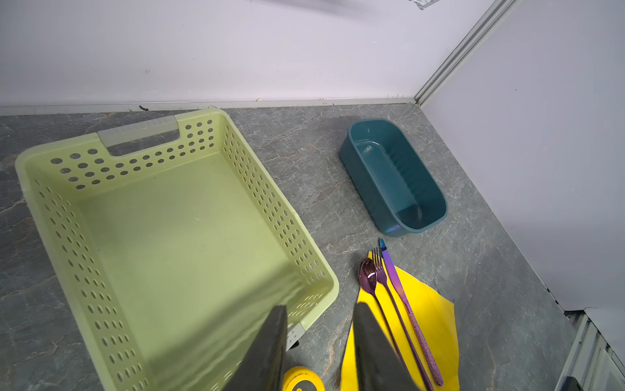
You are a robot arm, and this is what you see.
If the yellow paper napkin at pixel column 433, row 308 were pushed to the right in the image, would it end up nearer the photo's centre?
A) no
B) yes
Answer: A
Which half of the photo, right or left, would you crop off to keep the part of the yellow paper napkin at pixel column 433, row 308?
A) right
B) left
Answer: B
